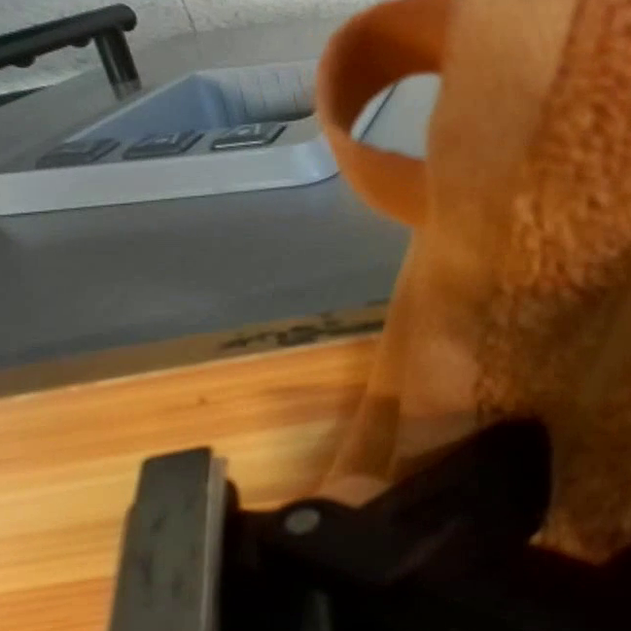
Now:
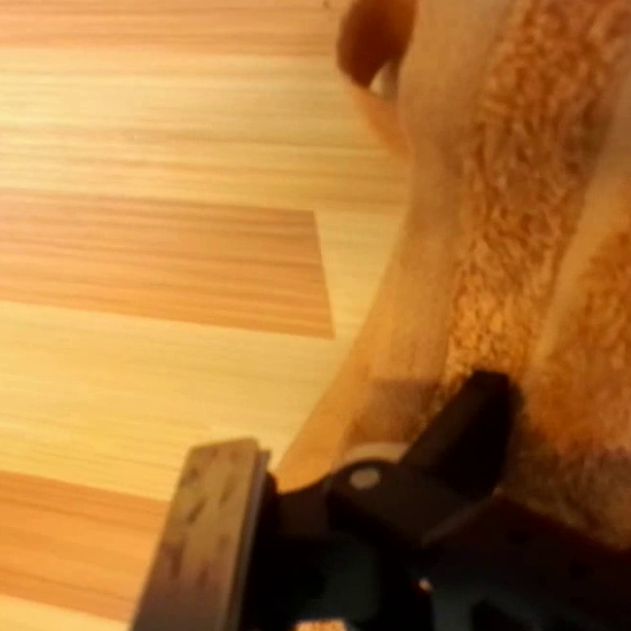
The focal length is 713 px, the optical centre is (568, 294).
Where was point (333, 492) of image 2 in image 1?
on the gripper
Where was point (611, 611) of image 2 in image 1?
on the gripper
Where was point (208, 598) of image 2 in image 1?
on the gripper
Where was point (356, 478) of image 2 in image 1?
on the gripper
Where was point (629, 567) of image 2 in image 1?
on the gripper
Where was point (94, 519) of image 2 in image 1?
out of view
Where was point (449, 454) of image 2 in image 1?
on the gripper
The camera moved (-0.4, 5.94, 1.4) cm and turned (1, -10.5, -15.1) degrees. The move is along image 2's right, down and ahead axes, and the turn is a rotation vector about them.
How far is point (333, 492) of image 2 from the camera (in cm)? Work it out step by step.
Same point in image 1: it moves with the camera, so can't triangulate
Estimated depth ~ 10.0 cm
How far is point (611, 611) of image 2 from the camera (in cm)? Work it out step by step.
Same point in image 1: it moves with the camera, so can't triangulate
Estimated depth ~ 7.3 cm
